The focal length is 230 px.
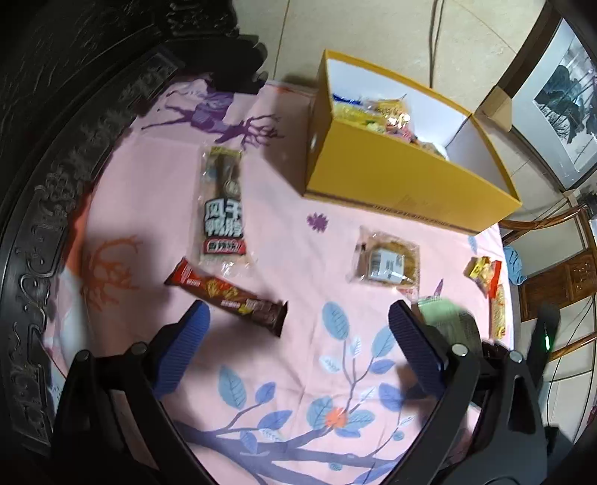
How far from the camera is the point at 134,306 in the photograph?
18.4 cm

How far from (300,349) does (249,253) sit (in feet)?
0.36

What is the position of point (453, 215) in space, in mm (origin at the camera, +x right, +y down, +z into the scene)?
(224, -31, 275)

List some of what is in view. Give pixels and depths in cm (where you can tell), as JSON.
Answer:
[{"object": "brown chocolate bar", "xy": [228, 295], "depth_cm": 20.1}, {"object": "clear-wrapped pastry", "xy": [388, 261]}, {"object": "long dark duck-neck pack", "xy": [224, 209], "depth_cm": 21.9}, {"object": "yellow box", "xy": [392, 175], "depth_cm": 22.4}, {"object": "pink floral tablecloth", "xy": [299, 261], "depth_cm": 24.4}]

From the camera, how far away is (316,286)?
23.6 cm

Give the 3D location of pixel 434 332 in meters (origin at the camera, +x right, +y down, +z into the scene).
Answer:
(0.058, 0.040, 0.079)

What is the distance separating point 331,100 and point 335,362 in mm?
256

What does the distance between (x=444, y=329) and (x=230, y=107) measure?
1.477 feet

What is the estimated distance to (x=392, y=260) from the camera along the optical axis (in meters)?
0.24

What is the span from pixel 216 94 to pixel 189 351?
419 mm

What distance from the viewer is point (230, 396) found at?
0.562ft

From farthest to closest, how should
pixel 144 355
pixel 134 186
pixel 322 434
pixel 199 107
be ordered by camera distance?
1. pixel 199 107
2. pixel 134 186
3. pixel 322 434
4. pixel 144 355

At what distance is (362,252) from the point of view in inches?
10.40

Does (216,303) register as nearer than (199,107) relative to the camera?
Yes

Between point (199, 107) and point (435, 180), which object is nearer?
point (435, 180)

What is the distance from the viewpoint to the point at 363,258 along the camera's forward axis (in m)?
0.26

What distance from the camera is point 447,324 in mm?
214

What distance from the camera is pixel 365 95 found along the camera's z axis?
34.6 centimetres
